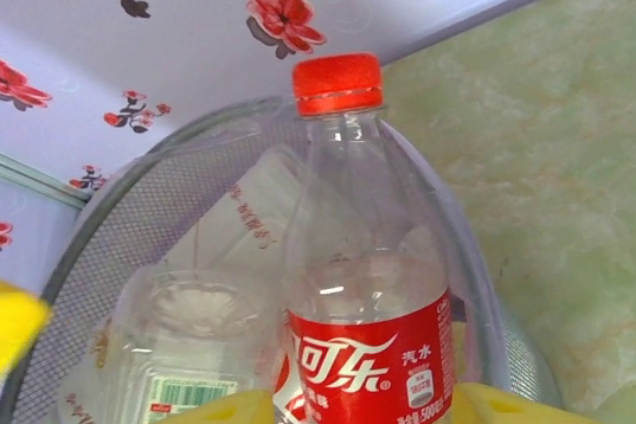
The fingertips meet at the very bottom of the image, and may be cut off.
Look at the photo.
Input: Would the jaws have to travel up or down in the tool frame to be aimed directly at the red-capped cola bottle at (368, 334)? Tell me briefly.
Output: Go down.
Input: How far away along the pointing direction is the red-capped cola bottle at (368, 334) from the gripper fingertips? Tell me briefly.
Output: Close to 2.0 in.
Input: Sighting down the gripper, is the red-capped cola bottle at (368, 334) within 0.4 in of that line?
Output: No.
